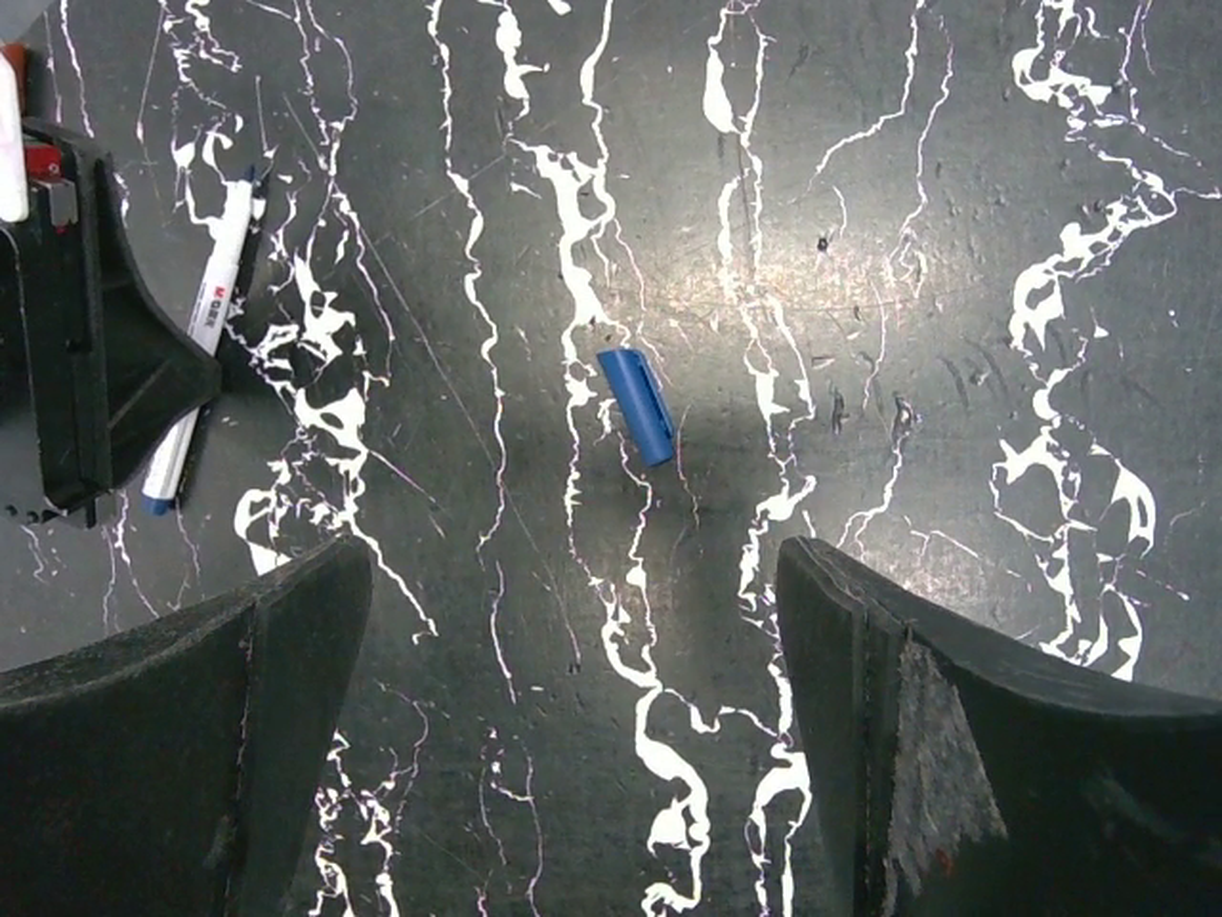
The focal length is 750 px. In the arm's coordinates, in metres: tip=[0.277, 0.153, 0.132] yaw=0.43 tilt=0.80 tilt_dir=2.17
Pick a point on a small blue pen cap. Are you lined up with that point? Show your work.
Small blue pen cap: pixel (636, 405)
Spot straight below the gripper: (639, 482)
Gap right in the image ≈ 0.000 m
Gap up in the image ≈ 0.027 m
Image right, in the arm's axes = (cos(yaw), sin(yaw)) = (cos(0.43), sin(0.43)) = (0.909, 0.417)
Image up, in the arm's axes = (-sin(yaw), cos(yaw)) = (-0.417, 0.909)
Move = gap right × image right + gap up × image up = 0.000 × (0.909, 0.417) + 0.027 × (-0.417, 0.909) = (-0.011, 0.025) m
Goal = tip + move = (0.277, 0.153) + (-0.011, 0.025) = (0.266, 0.178) m
Distance to move = √((-0.011)² + 0.025²) = 0.027 m
Lined up (within 0.02 m)? 0.027 ≥ 0.02, so no
